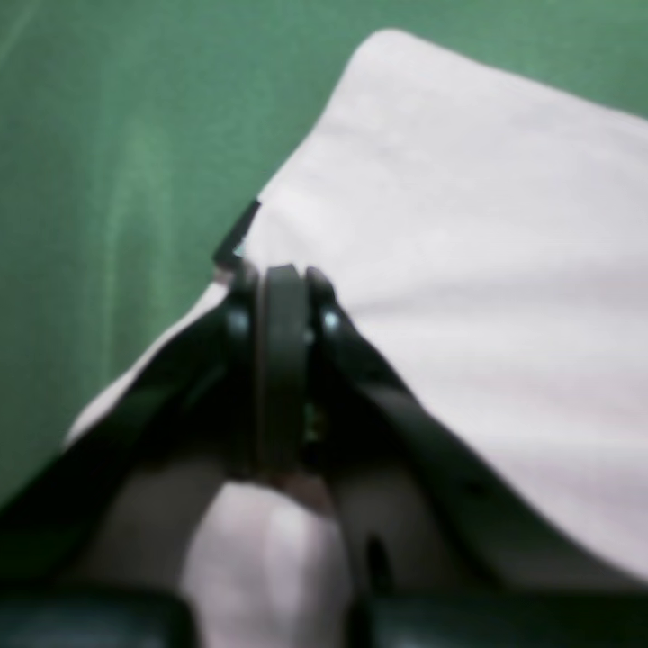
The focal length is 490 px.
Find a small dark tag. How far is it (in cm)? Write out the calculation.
Pixel: (236, 236)
Edges: (221, 271), (242, 212)
Apparent span = √((242 − 221)² + (271 − 212)²) = 63 px
Real span ≈ 1.6 cm
Distance = focal length × real span ÷ apparent span = 490 × 1.6 ÷ 63 = 12.4 cm
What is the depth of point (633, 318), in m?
0.097
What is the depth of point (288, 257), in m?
0.114
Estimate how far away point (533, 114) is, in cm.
11.7
